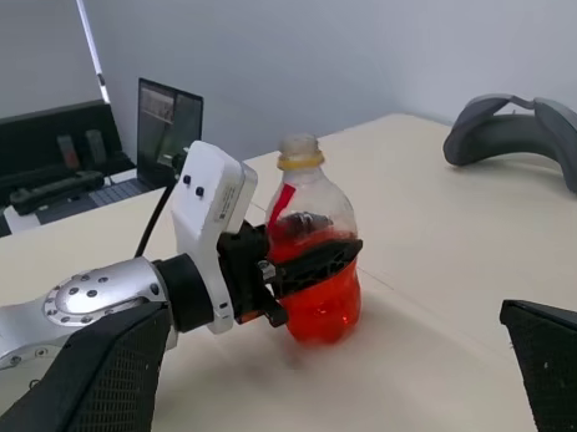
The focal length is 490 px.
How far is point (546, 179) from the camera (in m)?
0.56
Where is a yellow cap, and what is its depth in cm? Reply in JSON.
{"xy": [300, 152], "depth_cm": 30.4}
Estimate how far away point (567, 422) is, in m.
0.08
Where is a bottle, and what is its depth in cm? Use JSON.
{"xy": [309, 213], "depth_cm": 30.9}
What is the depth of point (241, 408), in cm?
31.7
